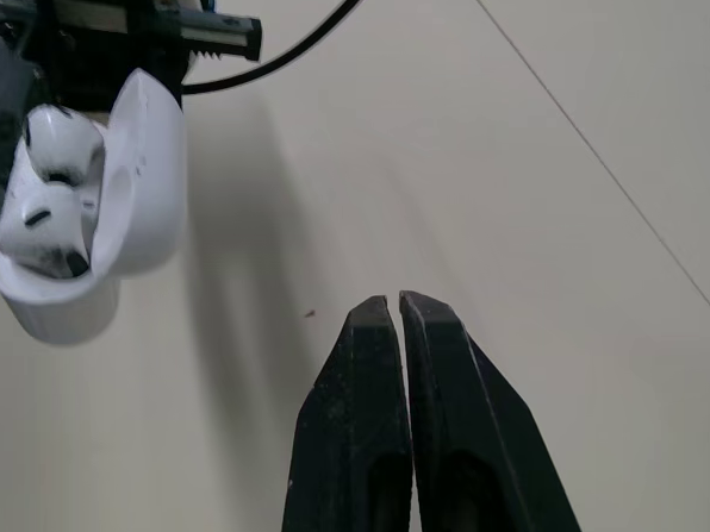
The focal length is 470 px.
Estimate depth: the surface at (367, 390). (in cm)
around 6.6 centimeters

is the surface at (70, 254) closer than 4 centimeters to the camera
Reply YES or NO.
NO

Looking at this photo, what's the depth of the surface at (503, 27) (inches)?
around 16.6 inches

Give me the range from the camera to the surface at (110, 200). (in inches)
around 3.3 inches

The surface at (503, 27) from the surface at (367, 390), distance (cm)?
around 45.0 centimeters

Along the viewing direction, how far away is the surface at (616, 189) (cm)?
around 31.6 centimeters

